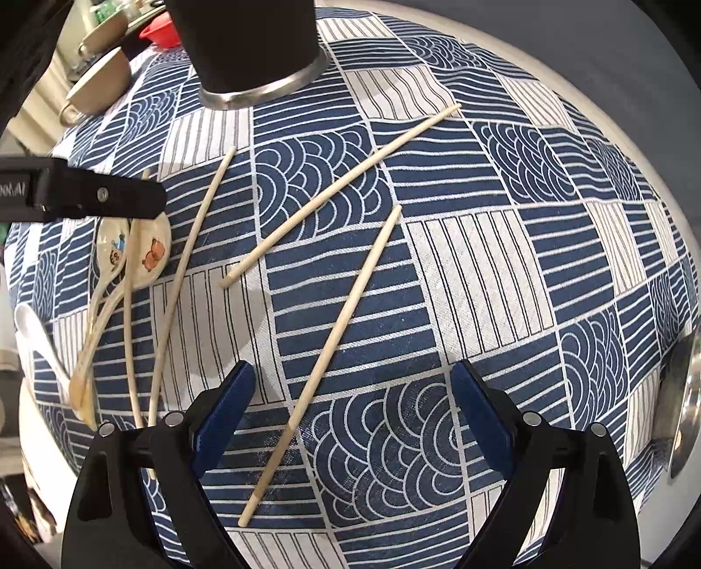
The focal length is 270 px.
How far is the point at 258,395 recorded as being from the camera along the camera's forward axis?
0.115 meters

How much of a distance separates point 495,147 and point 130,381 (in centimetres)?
27.5

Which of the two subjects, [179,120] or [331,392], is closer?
[331,392]

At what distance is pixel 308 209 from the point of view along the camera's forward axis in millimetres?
131

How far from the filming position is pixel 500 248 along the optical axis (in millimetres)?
129

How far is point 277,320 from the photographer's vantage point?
0.123m

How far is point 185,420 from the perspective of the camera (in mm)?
68

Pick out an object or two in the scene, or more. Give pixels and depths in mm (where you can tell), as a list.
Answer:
- black holder (249, 47)
- loose chopstick (329, 350): 118 mm

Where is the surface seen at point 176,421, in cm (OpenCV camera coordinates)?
(-5.7, 4.3, 6.7)

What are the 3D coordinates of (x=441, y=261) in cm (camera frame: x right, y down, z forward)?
(4.5, -1.5, 12.8)

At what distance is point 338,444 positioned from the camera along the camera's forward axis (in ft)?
0.362

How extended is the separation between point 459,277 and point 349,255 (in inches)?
2.19

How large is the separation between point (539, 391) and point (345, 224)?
0.455 feet

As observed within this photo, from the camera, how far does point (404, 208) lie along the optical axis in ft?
0.441

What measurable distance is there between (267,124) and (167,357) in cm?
15.8

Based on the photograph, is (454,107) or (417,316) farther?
(454,107)

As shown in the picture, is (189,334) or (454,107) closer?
(189,334)

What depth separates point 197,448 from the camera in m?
0.061
